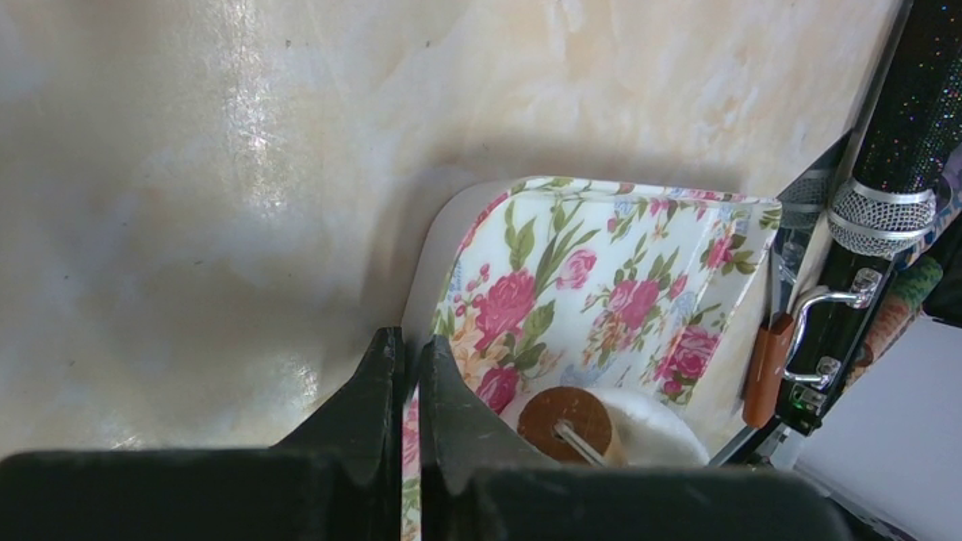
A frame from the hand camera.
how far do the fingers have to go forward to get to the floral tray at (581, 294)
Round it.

Approximately 5 centimetres.

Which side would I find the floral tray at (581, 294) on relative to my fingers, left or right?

Right for the floral tray at (581, 294).

